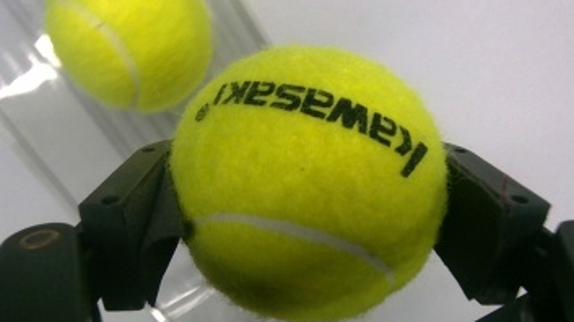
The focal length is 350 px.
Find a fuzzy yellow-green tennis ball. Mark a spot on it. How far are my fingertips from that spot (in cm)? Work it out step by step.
Where the fingertips would meet: pixel (300, 170), depth ≈ 10.8 cm
Fuzzy yellow-green tennis ball: pixel (309, 166), depth ≈ 6.8 cm
Ahead = object depth - fingertip depth = 6.8 - 10.8 = -4.0 cm
Right of the fingertips ≈ 0.0 cm
Down from the fingertips ≈ 0.1 cm
Distance = sqrt(ahead^2 + right^2 + down^2) = sqrt((-4.0)^2 + 0.0^2 + 0.1^2) = 4.0 cm
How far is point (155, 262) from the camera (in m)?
0.083
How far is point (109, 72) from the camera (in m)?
0.141
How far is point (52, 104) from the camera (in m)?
0.196
